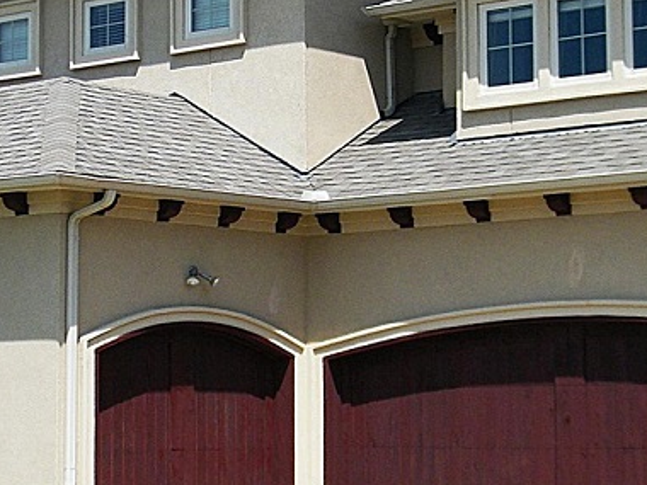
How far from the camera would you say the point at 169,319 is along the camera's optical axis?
19362mm

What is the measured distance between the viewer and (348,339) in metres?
20.3

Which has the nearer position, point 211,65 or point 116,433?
point 116,433

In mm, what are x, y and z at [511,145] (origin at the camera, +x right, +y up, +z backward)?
(1934, 997, -19629)

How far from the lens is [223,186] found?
1956 cm

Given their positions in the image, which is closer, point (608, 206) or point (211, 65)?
point (608, 206)

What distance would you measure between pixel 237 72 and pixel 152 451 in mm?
5027

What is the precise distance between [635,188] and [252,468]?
5.16 meters

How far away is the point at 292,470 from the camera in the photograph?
2052cm

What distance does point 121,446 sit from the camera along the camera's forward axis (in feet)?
62.4

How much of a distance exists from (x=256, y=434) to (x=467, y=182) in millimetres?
3637

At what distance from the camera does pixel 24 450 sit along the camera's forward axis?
1867cm

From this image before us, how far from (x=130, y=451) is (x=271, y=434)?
1922 millimetres

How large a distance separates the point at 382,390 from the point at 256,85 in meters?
4.02

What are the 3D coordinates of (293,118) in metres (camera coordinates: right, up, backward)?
(-0.33, 1.40, -21.51)

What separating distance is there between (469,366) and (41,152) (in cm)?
481

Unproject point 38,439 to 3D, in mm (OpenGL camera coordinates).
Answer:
(-2743, -1900, -18554)

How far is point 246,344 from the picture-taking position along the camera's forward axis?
66.4 feet

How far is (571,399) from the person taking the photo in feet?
61.5

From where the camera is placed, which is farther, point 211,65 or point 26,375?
point 211,65

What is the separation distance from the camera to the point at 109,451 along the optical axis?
18884mm
